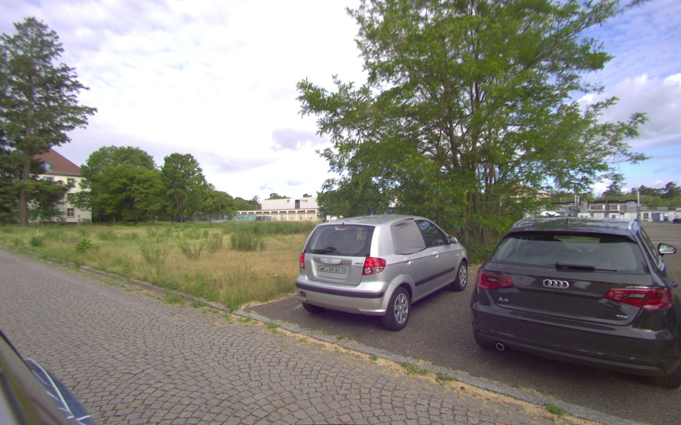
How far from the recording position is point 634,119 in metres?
9.07

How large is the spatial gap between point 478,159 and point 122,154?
281ft

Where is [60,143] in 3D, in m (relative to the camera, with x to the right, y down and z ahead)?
(-43.03, -10.31, 55.38)

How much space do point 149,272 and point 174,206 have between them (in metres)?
52.9

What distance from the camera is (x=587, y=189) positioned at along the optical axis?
31.3ft

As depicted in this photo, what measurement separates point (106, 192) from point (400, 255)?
72133 mm

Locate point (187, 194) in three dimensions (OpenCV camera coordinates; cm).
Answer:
(-2228, -251, 5338)

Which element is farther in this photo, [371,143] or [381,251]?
[371,143]

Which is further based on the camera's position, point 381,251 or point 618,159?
point 618,159

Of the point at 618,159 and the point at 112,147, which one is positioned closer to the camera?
the point at 618,159

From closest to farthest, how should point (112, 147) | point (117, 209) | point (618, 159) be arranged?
point (618, 159), point (117, 209), point (112, 147)

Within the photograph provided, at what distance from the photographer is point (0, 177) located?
163 ft

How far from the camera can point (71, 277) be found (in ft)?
30.2

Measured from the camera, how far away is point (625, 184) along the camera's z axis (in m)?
12.9

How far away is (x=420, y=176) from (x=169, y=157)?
2188 inches

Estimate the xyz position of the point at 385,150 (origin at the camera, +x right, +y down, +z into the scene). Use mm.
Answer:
(1228, -1453, 8700)

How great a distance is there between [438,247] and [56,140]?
199 feet

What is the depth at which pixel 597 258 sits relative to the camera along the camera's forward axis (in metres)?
2.91

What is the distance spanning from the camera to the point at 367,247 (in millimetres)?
4917

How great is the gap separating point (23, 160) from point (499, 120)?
200 feet

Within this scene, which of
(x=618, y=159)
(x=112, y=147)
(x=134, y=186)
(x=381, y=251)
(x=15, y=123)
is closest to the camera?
(x=381, y=251)

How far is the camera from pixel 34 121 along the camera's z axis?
162ft

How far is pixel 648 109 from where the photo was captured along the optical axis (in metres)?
8.69
